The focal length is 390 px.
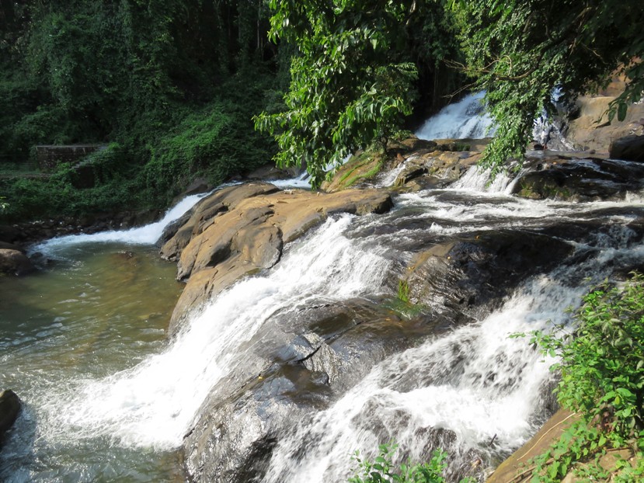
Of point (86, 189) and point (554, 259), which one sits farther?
point (86, 189)

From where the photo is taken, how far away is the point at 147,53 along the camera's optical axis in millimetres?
19312

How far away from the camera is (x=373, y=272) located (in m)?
6.03

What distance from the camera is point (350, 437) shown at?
379cm

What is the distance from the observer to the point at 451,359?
426 cm

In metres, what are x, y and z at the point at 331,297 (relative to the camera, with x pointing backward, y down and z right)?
(-5.98, 0.84, 0.14)

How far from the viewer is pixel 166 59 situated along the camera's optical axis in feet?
65.0

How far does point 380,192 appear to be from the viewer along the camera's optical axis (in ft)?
29.5

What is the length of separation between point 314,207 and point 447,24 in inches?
513

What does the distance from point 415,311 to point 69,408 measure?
16.5ft

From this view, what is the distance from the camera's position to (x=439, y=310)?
5027 millimetres

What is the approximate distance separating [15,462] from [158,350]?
7.97 feet

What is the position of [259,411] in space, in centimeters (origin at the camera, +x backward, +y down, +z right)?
(-434, 188, -69)

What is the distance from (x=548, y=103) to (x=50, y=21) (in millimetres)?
20910

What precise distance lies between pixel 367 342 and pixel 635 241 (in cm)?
406

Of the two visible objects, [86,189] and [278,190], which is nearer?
[278,190]

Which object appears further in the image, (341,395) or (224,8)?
(224,8)

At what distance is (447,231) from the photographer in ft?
21.6

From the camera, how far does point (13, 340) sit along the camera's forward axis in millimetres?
7410

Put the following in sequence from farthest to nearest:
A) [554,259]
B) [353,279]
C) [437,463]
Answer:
[353,279] → [554,259] → [437,463]

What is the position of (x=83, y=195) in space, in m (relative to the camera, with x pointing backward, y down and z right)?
(-15.05, -1.77, -9.12)

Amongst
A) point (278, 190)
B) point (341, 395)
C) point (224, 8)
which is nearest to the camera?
point (341, 395)

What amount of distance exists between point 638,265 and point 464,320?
219 centimetres
